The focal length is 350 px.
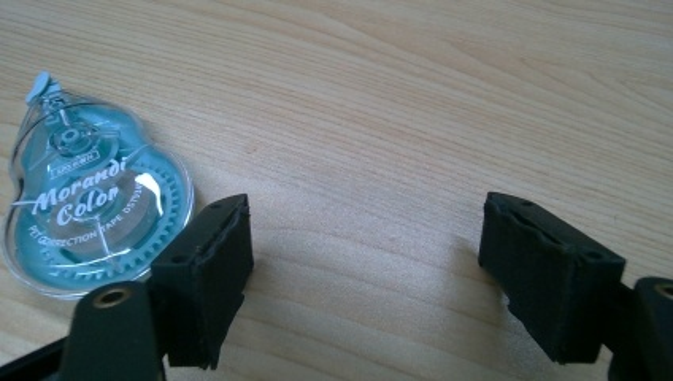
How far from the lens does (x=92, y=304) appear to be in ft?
0.191

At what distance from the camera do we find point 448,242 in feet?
0.364

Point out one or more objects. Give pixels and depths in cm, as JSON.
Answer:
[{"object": "dispenser", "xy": [88, 207], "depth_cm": 9.7}]

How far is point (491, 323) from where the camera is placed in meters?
0.099

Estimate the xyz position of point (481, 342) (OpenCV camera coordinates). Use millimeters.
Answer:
(41, 43, 97)

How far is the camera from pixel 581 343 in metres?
0.065

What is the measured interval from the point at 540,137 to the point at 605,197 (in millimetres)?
30

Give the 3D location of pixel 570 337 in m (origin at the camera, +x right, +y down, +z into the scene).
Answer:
(0.044, 0.028, 0.064)

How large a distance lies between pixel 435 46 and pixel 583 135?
0.071m

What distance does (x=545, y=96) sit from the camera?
14.1 cm

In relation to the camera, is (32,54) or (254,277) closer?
(254,277)

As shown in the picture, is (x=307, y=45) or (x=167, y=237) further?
(x=307, y=45)

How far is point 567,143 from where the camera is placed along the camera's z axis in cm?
13.0

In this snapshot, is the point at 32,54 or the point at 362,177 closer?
the point at 362,177

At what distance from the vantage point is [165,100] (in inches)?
5.53

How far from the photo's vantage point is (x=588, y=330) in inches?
2.51

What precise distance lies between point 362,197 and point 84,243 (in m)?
0.084
